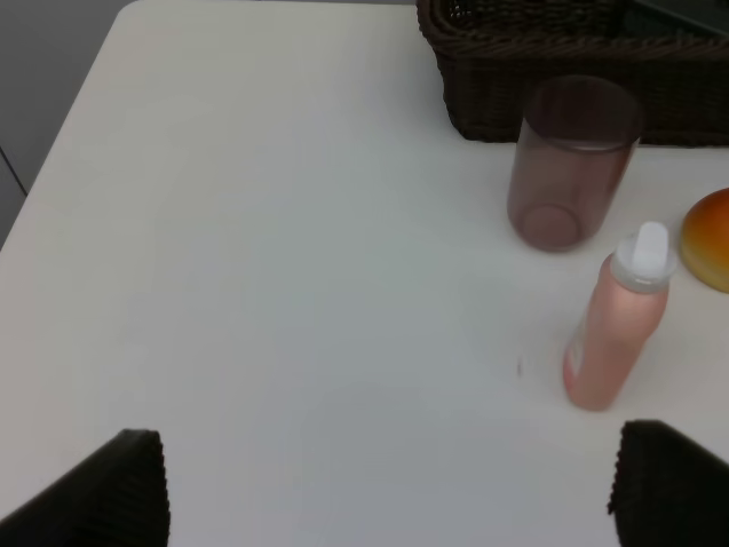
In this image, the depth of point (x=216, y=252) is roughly 474 millimeters.
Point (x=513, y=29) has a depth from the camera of 595 millimeters.
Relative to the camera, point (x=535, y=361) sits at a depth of 422 millimeters.
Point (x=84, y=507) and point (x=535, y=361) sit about 363 millimeters from each other.
